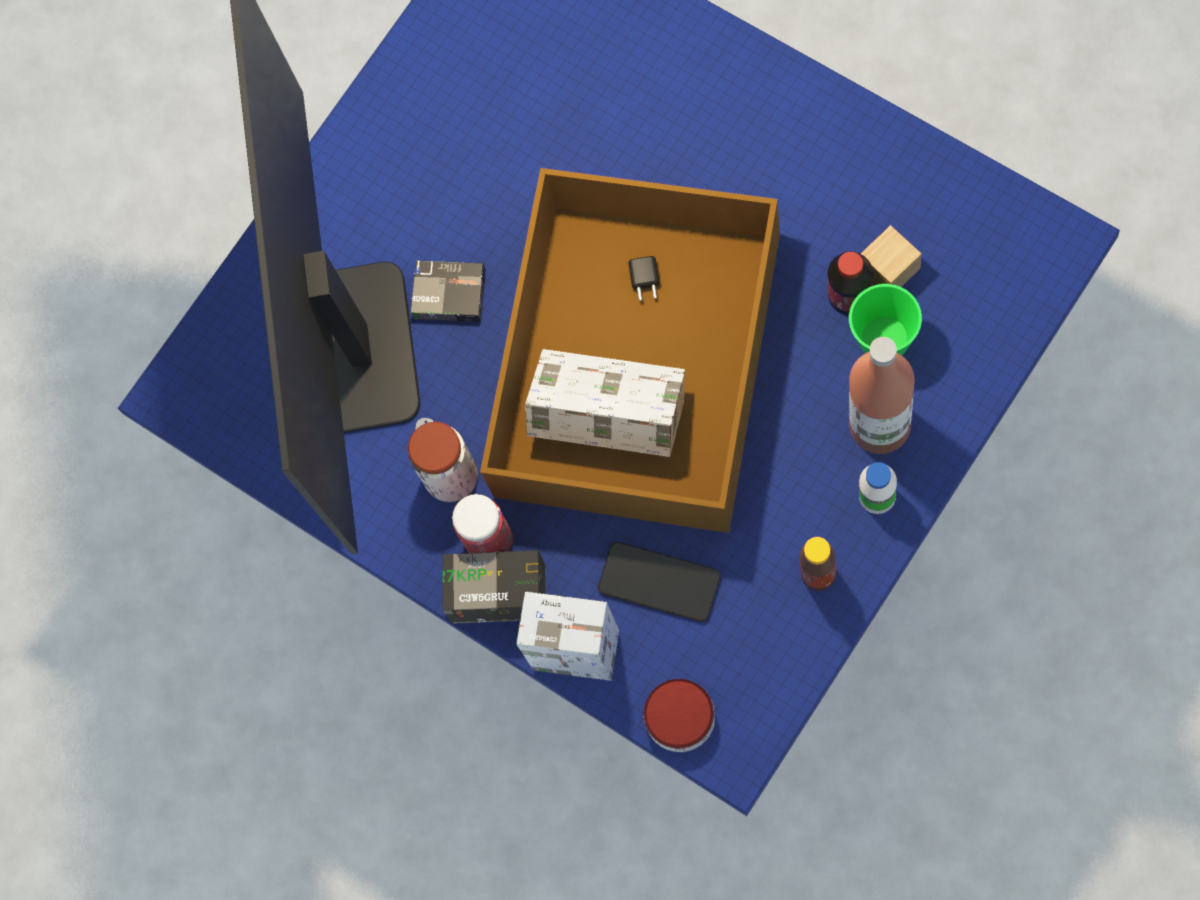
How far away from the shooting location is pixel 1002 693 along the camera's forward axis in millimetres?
3591

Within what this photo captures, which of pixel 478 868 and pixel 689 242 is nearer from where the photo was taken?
pixel 689 242

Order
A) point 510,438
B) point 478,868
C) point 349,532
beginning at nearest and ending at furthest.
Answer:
point 349,532 < point 510,438 < point 478,868

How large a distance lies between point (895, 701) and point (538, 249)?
946 millimetres

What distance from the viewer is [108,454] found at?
3830mm

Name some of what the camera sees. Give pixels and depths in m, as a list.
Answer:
- jar (442, 461): 2.966 m
- cube (892, 258): 3.071 m

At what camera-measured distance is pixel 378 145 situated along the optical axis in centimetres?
324.1

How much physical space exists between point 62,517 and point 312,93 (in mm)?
789

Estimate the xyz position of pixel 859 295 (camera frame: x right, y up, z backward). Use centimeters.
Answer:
(32.0, 19.1, -303.3)

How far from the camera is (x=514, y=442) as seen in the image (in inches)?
122.32

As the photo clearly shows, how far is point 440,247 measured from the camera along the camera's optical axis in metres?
3.193

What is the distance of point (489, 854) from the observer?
360.0 centimetres

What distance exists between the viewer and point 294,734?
12.068ft

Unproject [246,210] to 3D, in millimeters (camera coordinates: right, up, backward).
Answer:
(-564, 382, -3920)

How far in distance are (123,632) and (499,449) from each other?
0.968m

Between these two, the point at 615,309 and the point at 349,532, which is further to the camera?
the point at 615,309

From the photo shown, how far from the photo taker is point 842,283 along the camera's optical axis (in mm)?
3029

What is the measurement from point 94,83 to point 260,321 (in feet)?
3.289
